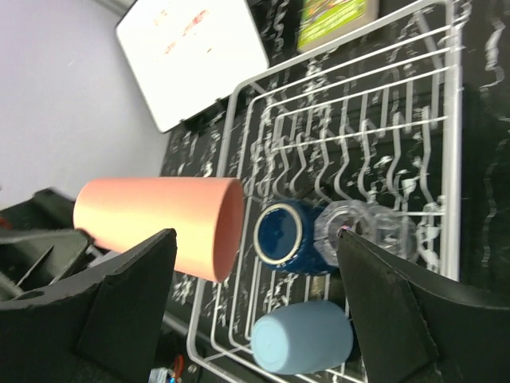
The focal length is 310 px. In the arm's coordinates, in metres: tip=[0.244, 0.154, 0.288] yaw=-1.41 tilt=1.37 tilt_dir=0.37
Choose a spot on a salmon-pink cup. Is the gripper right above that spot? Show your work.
Salmon-pink cup: pixel (121, 211)
Going straight down, the gripper lands at: (441, 286)
Error right in the picture ≈ -0.135 m
Error up in the picture ≈ 0.045 m
Picture right, in the arm's axes = (cos(yaw), sin(yaw)) = (cos(-1.41), sin(-1.41)) = (0.160, -0.987)
Picture up, in the arm's axes = (-sin(yaw), cos(yaw)) = (0.987, 0.160)
Move = error right × picture right + error up × picture up = -0.135 × (0.160, -0.987) + 0.045 × (0.987, 0.160) = (0.023, 0.140) m
Goal = tip + move = (0.244, 0.154) + (0.023, 0.140) = (0.267, 0.294) m
Distance to move = √(0.023² + 0.140²) = 0.142 m
Lined up (within 0.02 m)? 0.142 ≥ 0.02, so no
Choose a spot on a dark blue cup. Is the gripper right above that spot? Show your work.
Dark blue cup: pixel (284, 227)
Going straight down, the gripper lands at: (441, 286)
Error right in the picture ≈ -0.119 m
Error up in the picture ≈ 0.068 m
Picture right, in the arm's axes = (cos(yaw), sin(yaw)) = (cos(-1.41), sin(-1.41)) = (0.160, -0.987)
Picture up, in the arm's axes = (-sin(yaw), cos(yaw)) = (0.987, 0.160)
Move = error right × picture right + error up × picture up = -0.119 × (0.160, -0.987) + 0.068 × (0.987, 0.160) = (0.048, 0.128) m
Goal = tip + move = (0.244, 0.154) + (0.048, 0.128) = (0.292, 0.282) m
Distance to move = √(0.048² + 0.128²) = 0.137 m
Lined up (within 0.02 m)? 0.137 ≥ 0.02, so no
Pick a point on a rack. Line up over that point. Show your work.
Rack: pixel (327, 136)
Going straight down, the gripper lands at: (441, 286)
Error right in the picture ≈ -0.108 m
Error up in the picture ≈ 0.235 m
Picture right, in the arm's axes = (cos(yaw), sin(yaw)) = (cos(-1.41), sin(-1.41)) = (0.160, -0.987)
Picture up, in the arm's axes = (-sin(yaw), cos(yaw)) = (0.987, 0.160)
Move = error right × picture right + error up × picture up = -0.108 × (0.160, -0.987) + 0.235 × (0.987, 0.160) = (0.215, 0.144) m
Goal = tip + move = (0.244, 0.154) + (0.215, 0.144) = (0.459, 0.298) m
Distance to move = √(0.215² + 0.144²) = 0.259 m
Lined up to begin with (within 0.02 m)? 0.259 ≥ 0.02, so no
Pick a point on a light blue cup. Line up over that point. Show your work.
Light blue cup: pixel (301, 338)
Going straight down, the gripper lands at: (441, 286)
Error right in the picture ≈ -0.101 m
Error up in the picture ≈ -0.048 m
Picture right, in the arm's axes = (cos(yaw), sin(yaw)) = (cos(-1.41), sin(-1.41)) = (0.160, -0.987)
Picture up, in the arm's axes = (-sin(yaw), cos(yaw)) = (0.987, 0.160)
Move = error right × picture right + error up × picture up = -0.101 × (0.160, -0.987) + (-0.048) × (0.987, 0.160) = (-0.064, 0.092) m
Goal = tip + move = (0.244, 0.154) + (-0.064, 0.092) = (0.180, 0.246) m
Distance to move = √((-0.064)² + 0.092²) = 0.112 m
Lined up to begin with (within 0.02 m)? 0.112 ≥ 0.02, so no
